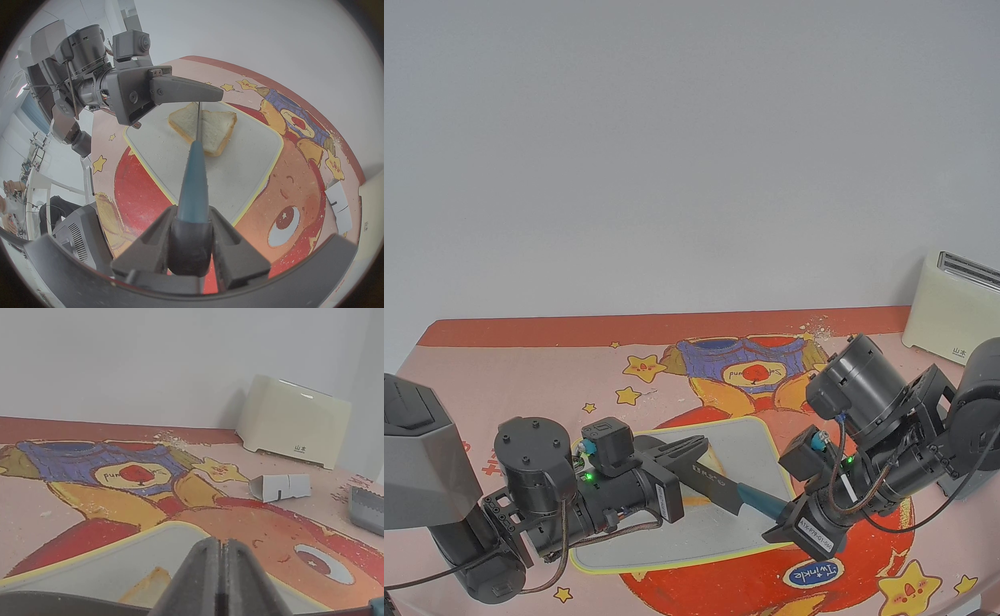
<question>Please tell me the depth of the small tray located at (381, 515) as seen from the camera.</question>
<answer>35.5 cm</answer>
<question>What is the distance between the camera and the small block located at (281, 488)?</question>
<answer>33.2 cm</answer>
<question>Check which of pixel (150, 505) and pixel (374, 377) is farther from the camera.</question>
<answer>Pixel (374, 377)</answer>
